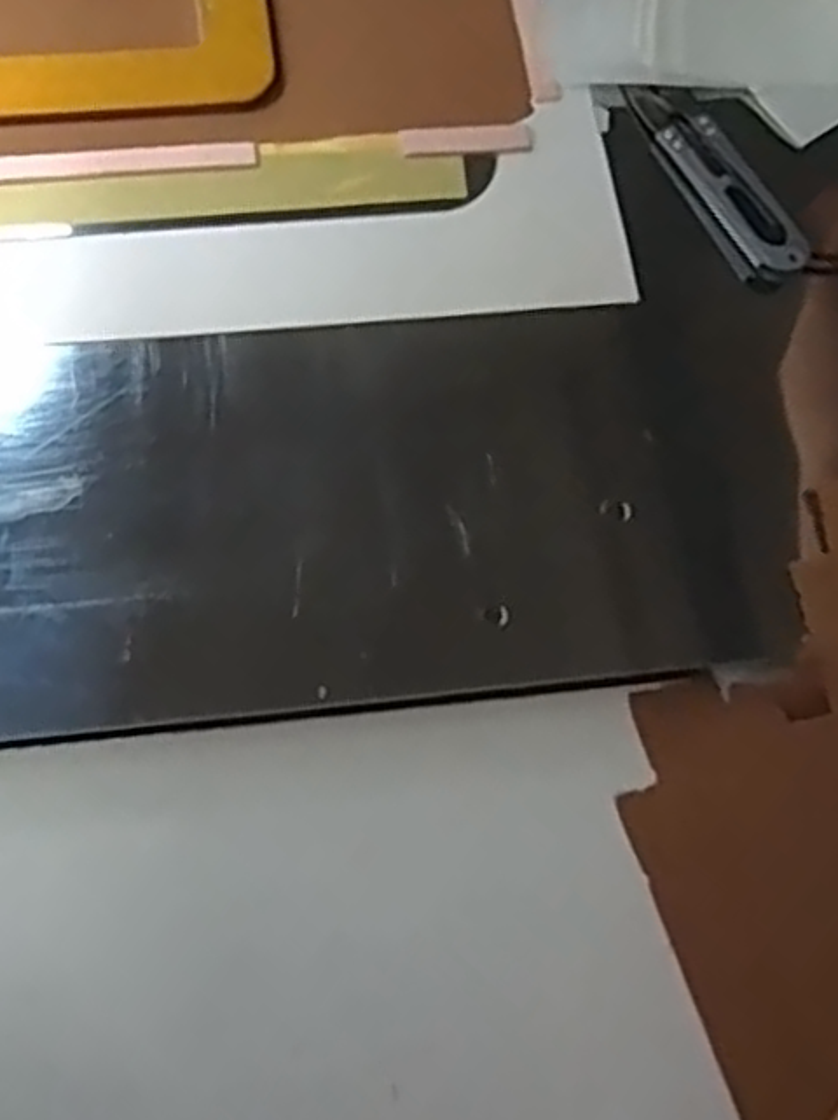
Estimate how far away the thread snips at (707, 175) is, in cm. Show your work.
Opposite edges: (651, 89), (789, 280)
Physical size ≈ 8.6 cm
Apparent size = √((789 - 651)² + (280 - 89)²) = 236 px
Focal length ≈ 1100 px
Distance from the camera = focal length · physical size / apparent size = 1100 · 8.6 / 236 = 40.1 cm
